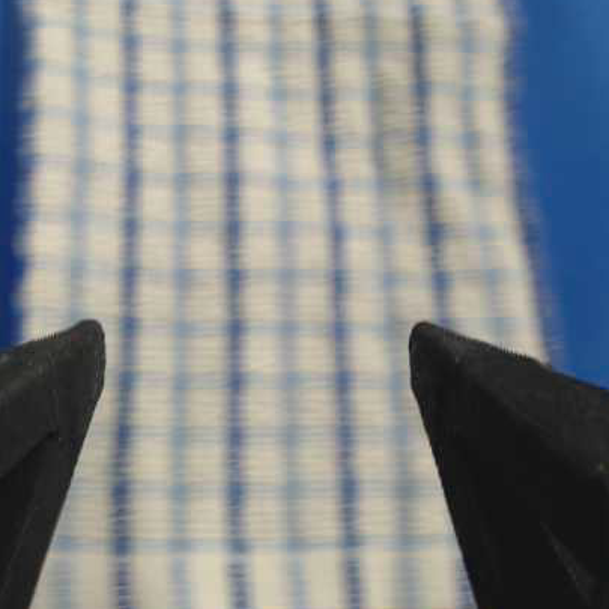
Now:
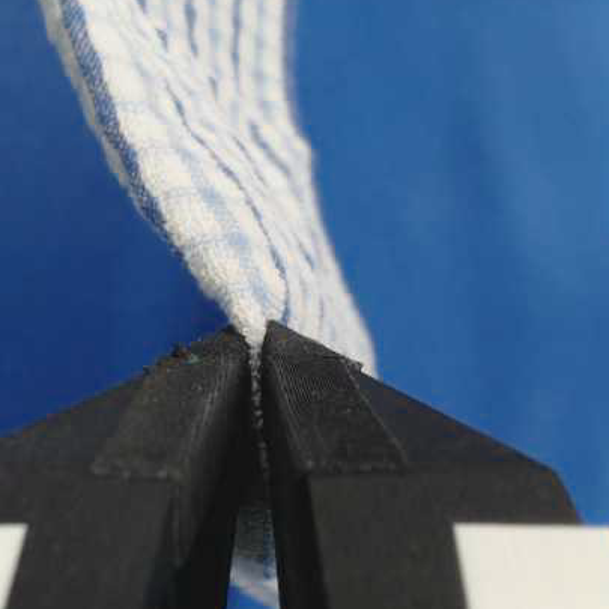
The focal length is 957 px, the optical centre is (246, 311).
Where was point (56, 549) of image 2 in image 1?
on the gripper
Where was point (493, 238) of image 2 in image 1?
[568, 72]
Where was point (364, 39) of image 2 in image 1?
out of view
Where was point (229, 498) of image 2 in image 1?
on the gripper
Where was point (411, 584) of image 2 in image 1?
on the gripper
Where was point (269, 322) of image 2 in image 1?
moved
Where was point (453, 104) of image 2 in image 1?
out of view
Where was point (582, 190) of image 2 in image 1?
out of view
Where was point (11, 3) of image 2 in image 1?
out of view
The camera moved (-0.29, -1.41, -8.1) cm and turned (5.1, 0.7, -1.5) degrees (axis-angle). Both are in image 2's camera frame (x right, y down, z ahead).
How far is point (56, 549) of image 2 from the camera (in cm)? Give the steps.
In image 1: it moves with the camera, so can't triangulate
Depth ≈ 8.0 cm
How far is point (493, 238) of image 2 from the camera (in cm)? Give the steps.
In image 1: (568, 72)
Lens distortion: small
Corrected for the turn = (568, 72) rotated by (-5.1, -0.7, 1.5) degrees = (554, 170)
Shift in y = 170 − 238 = -68 px
Pixels from centre = 170 − 311 = -141 px
Depth = (focal length × move down − pixels from centre × move ahead) ÷ shift = (957 × (-1.41) − (-141) × (-8.1)) ÷ (-68) = (-1349.37 − 1142.1) ÷ (-68) = -2491.47 ÷ (-68) = 36.6 cm
